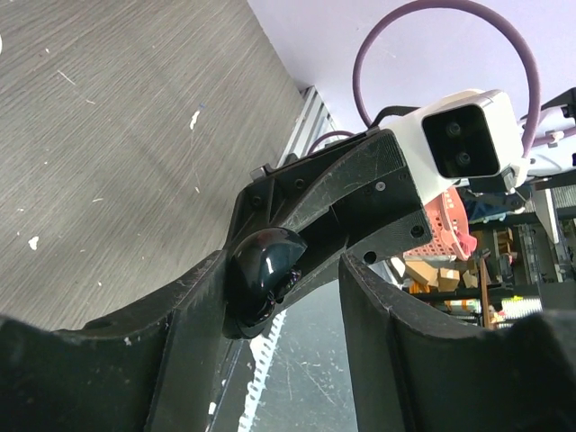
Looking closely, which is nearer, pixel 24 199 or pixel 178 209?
pixel 24 199

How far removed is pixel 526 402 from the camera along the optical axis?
0.038 metres

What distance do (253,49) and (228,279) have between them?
537mm

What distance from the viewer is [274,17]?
631 millimetres

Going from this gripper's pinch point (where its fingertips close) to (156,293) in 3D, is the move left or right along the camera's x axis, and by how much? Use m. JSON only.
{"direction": "left", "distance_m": 0.034}

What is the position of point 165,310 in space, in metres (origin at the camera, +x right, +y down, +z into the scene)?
(-0.029, 0.022, 0.082)

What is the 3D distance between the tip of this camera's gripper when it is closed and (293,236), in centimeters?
1.0

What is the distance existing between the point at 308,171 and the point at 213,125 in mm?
297

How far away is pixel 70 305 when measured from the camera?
289 mm

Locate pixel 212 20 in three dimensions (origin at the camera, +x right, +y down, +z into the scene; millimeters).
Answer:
(-109, -284, 504)

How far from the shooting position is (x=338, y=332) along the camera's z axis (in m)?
0.652

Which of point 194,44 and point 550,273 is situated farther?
point 550,273

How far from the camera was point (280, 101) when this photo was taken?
0.624m

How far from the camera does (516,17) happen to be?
0.546m

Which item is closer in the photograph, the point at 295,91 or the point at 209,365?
the point at 209,365

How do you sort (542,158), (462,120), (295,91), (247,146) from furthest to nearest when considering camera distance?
(295,91) > (247,146) > (542,158) > (462,120)

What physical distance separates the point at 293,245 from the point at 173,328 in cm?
7.9

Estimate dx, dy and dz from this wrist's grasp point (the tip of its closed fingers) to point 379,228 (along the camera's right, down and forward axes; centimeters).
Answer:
(5.4, -1.1, 5.3)

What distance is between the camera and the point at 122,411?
5.8 centimetres

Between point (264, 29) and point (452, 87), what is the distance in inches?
14.42

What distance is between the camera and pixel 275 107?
609 mm

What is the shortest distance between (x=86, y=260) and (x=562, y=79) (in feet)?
2.478

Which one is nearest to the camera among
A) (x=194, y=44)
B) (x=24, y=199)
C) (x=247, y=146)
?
(x=24, y=199)

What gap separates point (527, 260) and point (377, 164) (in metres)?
4.497

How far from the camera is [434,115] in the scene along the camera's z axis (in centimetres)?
20.1

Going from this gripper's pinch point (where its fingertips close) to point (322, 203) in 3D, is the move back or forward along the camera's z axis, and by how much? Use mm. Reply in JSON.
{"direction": "forward", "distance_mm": 38}

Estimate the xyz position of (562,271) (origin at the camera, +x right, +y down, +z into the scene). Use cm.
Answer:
(285.8, 56.0, 362.8)
